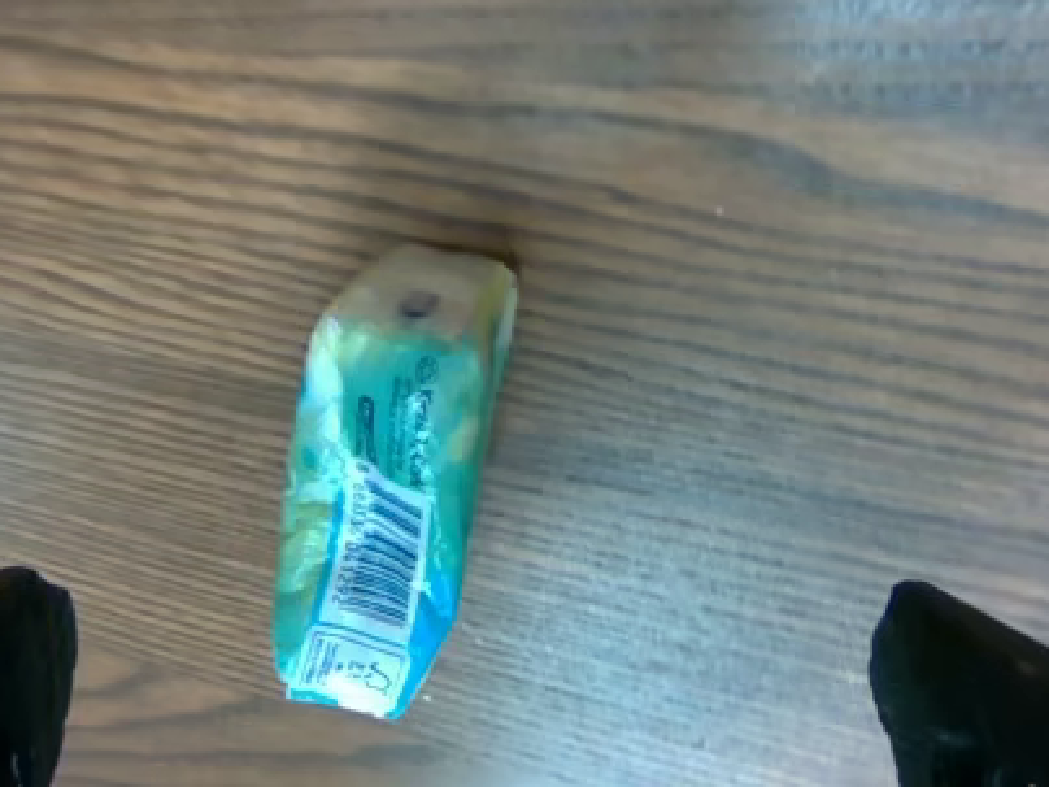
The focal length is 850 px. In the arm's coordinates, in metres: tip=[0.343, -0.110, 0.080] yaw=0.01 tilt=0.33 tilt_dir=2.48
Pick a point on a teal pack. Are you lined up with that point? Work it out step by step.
Teal pack: pixel (406, 354)
Going straight down, the gripper lands at: (568, 385)
Offset right in the picture ≈ -0.019 m
Offset up in the picture ≈ 0.019 m
Picture right, in the arm's axes = (cos(yaw), sin(yaw)) = (cos(0.01), sin(0.01)) = (1.000, 0.010)
Picture up, in the arm's axes = (-sin(yaw), cos(yaw)) = (-0.010, 1.000)
Move = offset right * picture right + offset up * picture up = -0.019 * (1.000, 0.010) + 0.019 * (-0.010, 1.000) = (-0.019, 0.019) m
Target = tip + move = (0.343, -0.110) + (-0.019, 0.019) = (0.324, -0.091) m
Length of the move = sqrt((-0.019)^2 + 0.019^2) = 0.027 m
Lined up (within 0.02 m)? 0.027 >= 0.02, so no
